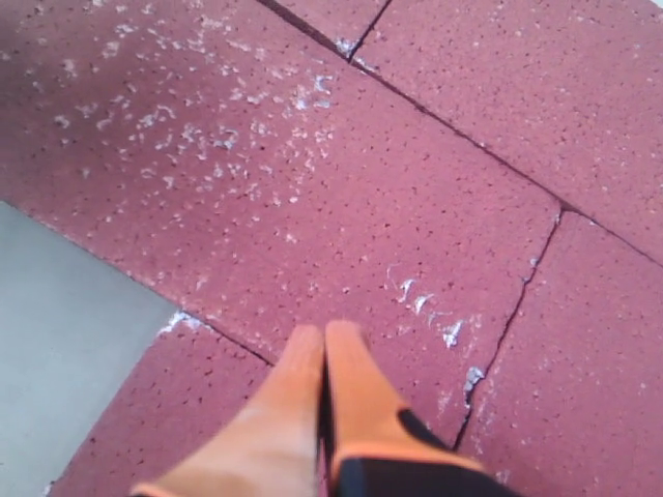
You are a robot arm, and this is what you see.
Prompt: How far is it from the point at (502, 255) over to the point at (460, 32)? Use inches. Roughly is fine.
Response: about 4 inches

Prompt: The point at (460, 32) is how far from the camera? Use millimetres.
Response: about 224 millimetres

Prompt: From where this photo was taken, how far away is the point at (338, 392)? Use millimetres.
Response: about 87 millimetres

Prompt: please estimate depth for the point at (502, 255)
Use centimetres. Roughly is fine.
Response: about 20 centimetres

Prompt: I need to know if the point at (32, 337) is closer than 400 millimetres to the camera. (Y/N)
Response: Y

